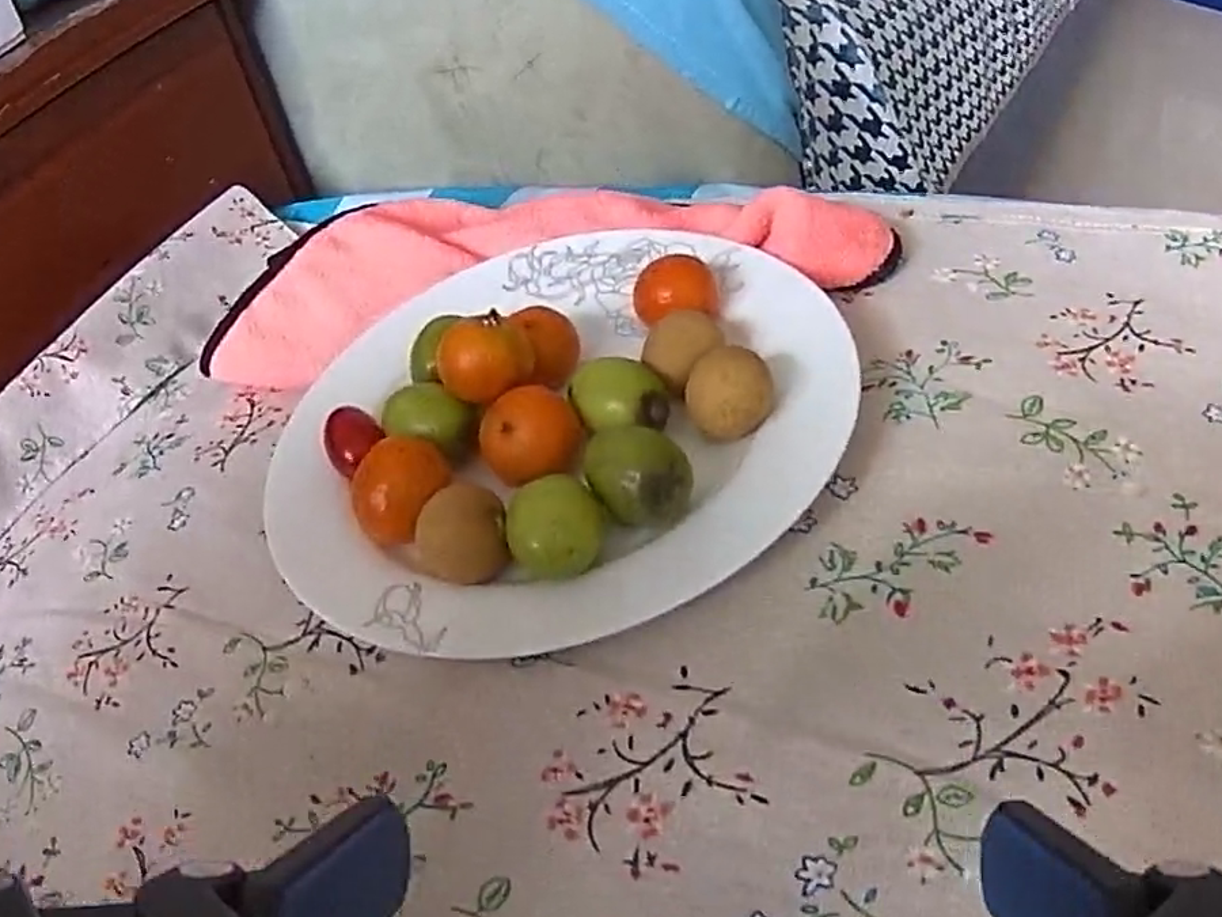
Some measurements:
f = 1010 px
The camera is 0.215 m above the tabletop.
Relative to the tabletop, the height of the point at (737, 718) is 0.000 m.
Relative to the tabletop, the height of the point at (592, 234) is 0.025 m.
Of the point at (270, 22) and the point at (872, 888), the point at (872, 888) is lower.
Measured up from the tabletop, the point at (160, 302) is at 0.018 m.
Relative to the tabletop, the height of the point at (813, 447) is 0.016 m.
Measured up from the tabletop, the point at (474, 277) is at 0.023 m.
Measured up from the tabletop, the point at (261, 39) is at 0.101 m.
